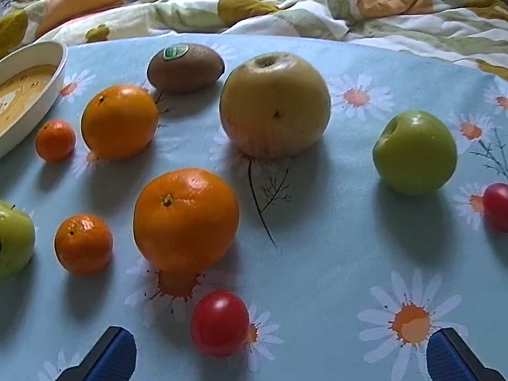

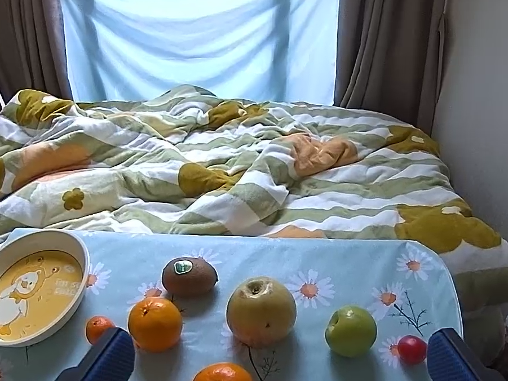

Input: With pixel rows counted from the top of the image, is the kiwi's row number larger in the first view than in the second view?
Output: no
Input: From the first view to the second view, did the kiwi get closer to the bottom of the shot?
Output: yes
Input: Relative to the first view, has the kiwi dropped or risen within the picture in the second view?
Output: dropped
